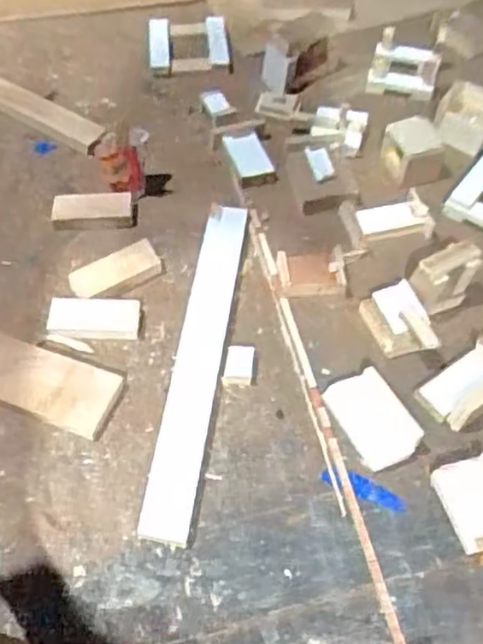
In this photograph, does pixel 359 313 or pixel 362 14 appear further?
pixel 362 14

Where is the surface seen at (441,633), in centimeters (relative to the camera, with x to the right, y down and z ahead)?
(16.7, 26.0, 54.9)

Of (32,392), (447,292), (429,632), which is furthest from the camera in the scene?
(447,292)

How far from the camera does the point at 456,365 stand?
2.264 feet

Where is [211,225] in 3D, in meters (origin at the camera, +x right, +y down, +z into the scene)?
(-0.036, -0.111, 0.803)

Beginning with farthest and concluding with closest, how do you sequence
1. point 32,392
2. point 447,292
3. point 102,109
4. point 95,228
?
point 102,109, point 95,228, point 447,292, point 32,392

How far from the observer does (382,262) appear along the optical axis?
800 mm

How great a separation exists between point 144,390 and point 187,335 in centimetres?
7.9

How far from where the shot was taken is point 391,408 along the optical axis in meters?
0.653

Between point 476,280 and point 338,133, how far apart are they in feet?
0.832

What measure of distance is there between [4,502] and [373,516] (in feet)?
1.121

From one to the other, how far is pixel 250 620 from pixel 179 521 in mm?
132

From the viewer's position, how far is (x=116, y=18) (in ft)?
3.341

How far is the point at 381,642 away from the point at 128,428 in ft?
0.993

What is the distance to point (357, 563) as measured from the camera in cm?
58.6

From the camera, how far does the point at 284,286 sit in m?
0.770

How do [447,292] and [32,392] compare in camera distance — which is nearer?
[32,392]

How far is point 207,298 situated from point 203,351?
0.064 meters

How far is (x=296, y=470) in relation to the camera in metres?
0.638

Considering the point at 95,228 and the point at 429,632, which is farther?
the point at 95,228

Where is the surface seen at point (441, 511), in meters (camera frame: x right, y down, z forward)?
(0.185, 0.176, 0.619)

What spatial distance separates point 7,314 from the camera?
0.731 metres

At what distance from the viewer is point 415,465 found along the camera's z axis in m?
0.644
